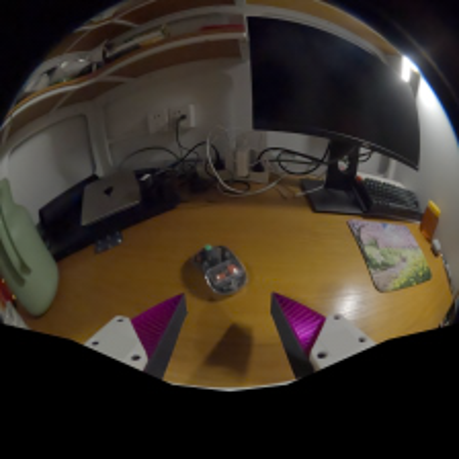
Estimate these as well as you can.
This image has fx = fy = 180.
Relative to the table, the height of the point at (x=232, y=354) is 0.000 metres.
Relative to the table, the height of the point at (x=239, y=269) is 0.025 metres.
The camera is 0.222 metres above the table.
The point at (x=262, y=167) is 0.043 metres above the table.
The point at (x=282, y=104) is 0.240 metres above the table.
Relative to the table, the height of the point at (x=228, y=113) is 0.211 metres.
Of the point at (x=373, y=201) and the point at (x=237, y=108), the point at (x=237, y=108) is higher.
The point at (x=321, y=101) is 0.266 metres above the table.
